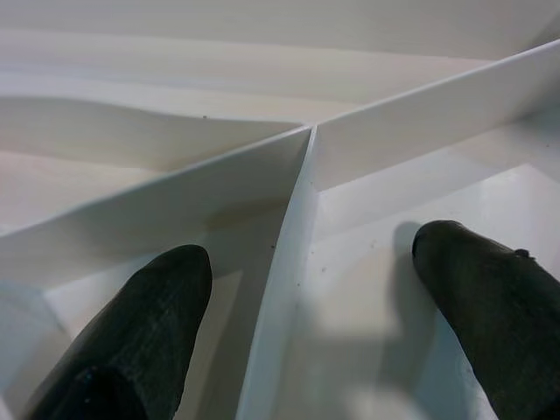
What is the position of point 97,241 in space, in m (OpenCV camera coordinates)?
(-0.056, 0.010, 0.107)

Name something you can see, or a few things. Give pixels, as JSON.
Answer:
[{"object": "thin white rib", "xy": [280, 272]}]

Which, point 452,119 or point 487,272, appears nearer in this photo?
point 487,272

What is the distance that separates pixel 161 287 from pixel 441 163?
99 mm

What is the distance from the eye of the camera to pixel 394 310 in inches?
3.96

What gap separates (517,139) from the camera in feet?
0.405

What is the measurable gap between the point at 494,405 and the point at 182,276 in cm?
6.8

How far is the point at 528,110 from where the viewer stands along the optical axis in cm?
12.3

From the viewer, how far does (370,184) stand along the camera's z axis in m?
0.122

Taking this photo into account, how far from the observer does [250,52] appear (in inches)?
6.36

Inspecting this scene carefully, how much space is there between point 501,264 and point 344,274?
46mm

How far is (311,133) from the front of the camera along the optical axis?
9.8cm

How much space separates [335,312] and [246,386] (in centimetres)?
3.4

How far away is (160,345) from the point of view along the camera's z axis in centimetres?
6.4

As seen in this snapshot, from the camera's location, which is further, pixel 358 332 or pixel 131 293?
pixel 358 332

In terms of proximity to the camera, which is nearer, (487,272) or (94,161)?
(487,272)

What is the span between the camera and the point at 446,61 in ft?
0.452

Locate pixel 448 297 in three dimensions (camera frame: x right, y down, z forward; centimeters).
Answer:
(4.0, 2.1, 8.5)
